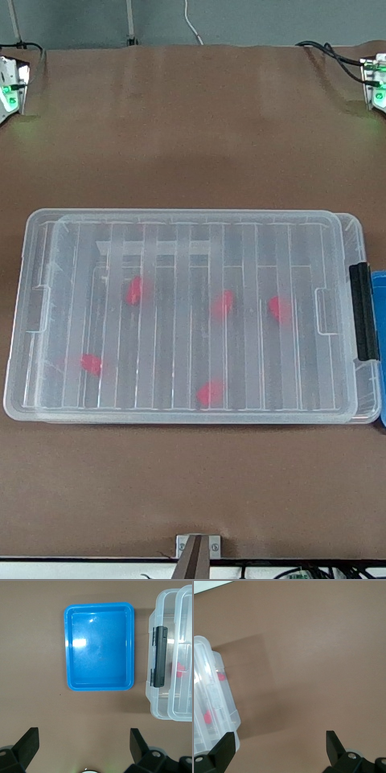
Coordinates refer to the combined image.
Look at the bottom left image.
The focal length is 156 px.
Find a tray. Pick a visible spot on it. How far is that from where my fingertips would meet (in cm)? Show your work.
Where the fingertips would meet: pixel (84, 737), depth ≈ 16.4 cm
Tray: pixel (69, 645), depth ≈ 60.9 cm
Ahead = object depth - fingertip depth = 60.9 - 16.4 = 44.5 cm
Right of the fingertips ≈ -8.6 cm
Down from the fingertips ≈ -19.2 cm
Straight-line distance = √(ahead² + right² + down²) = √(44.5² + (-8.6)² + (-19.2)²) = 49.2 cm
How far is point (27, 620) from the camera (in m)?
0.621
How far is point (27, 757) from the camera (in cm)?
12.5
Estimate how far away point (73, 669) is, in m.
0.639
